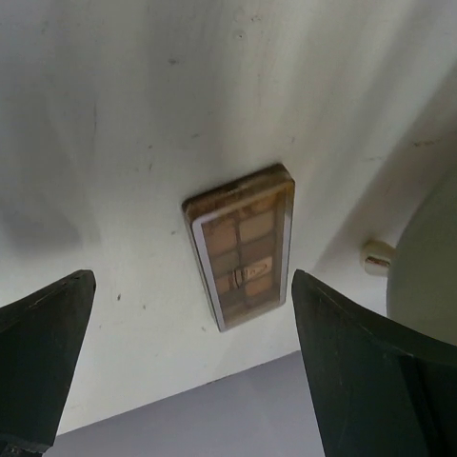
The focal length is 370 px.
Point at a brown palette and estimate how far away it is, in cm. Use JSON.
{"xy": [240, 221], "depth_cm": 17.3}
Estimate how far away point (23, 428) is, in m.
0.093
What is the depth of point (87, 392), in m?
0.277
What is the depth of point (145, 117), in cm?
12.4
